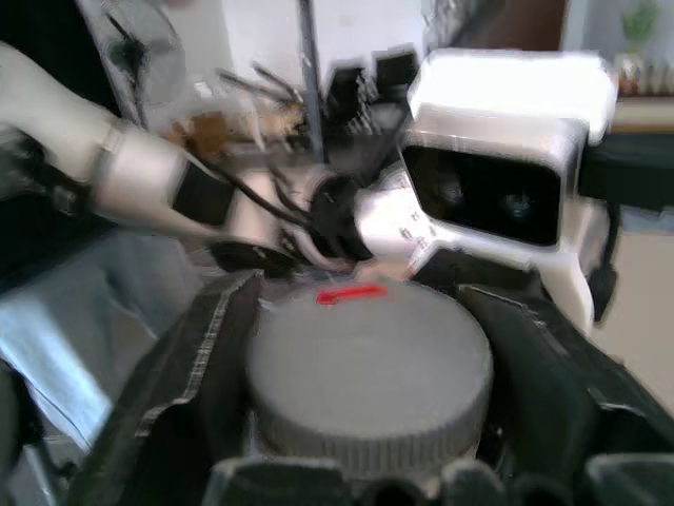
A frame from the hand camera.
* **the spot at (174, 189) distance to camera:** 27 centimetres
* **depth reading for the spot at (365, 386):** 7 centimetres
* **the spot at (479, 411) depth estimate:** 7 centimetres
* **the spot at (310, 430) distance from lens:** 7 centimetres
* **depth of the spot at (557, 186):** 10 centimetres
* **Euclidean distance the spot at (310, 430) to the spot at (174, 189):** 24 centimetres
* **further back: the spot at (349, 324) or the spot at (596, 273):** the spot at (596, 273)
